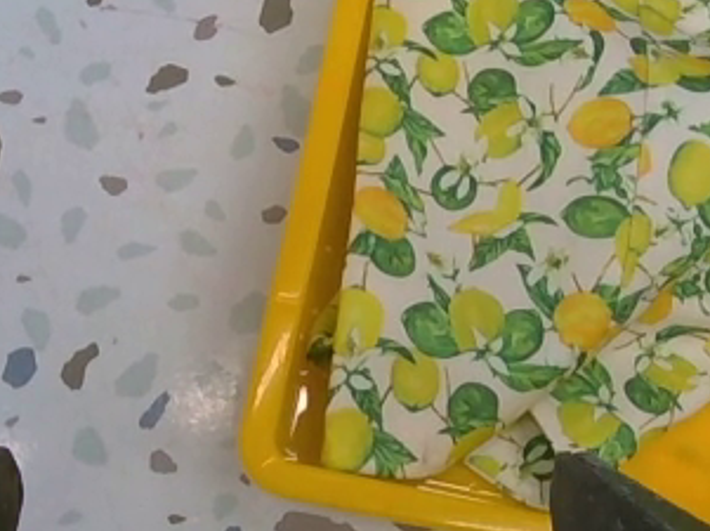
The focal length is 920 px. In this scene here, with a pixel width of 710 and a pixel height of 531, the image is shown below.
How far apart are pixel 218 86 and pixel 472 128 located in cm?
10.9

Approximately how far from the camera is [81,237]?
36.3cm

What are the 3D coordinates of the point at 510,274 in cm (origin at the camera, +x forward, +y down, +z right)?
(35.1, 0.4, 5.9)

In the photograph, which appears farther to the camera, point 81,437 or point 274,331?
point 81,437

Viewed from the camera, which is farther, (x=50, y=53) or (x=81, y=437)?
(x=50, y=53)

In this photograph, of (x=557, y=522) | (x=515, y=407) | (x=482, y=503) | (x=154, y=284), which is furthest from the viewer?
(x=154, y=284)

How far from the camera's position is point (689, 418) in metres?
0.386

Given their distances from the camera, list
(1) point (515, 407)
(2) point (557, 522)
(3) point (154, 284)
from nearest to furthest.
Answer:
(2) point (557, 522)
(1) point (515, 407)
(3) point (154, 284)

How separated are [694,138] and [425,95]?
0.105 metres

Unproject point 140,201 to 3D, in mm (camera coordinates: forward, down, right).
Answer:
(372, -25, -87)

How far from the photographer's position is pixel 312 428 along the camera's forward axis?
338 mm

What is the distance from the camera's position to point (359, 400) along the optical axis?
1.073 feet

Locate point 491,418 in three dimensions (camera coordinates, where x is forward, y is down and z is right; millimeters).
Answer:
(335, 56, 50)

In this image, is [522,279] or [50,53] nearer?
[522,279]

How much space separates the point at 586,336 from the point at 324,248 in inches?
4.03

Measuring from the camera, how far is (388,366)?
331 mm

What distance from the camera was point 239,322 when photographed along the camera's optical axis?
36.6 cm

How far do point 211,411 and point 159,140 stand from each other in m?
0.114

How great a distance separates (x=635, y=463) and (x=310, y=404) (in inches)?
5.51

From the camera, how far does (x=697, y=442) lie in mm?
384

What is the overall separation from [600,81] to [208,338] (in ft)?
0.599

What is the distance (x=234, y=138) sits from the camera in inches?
15.24

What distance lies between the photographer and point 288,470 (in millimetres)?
292
